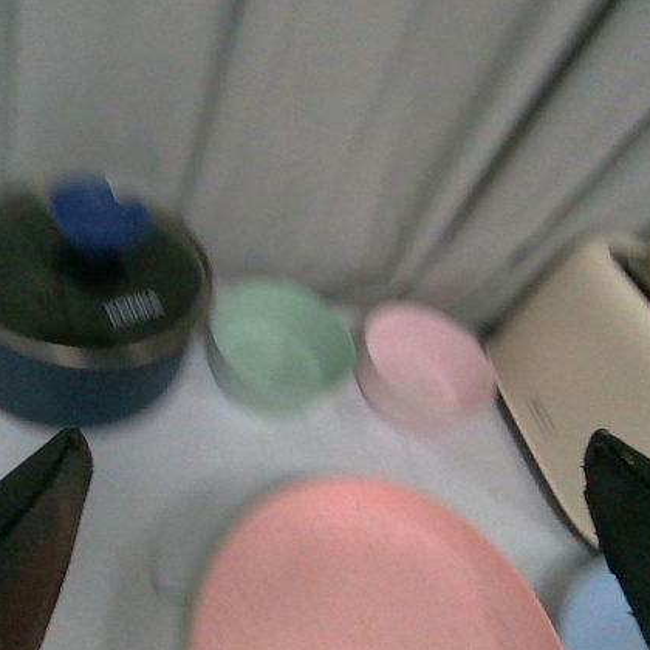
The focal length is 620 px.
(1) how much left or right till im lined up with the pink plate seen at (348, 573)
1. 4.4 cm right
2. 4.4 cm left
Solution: 1.
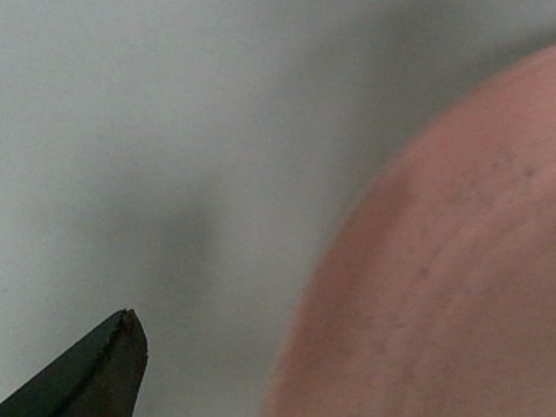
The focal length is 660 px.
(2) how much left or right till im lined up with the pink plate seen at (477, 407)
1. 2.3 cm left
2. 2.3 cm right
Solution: 2.
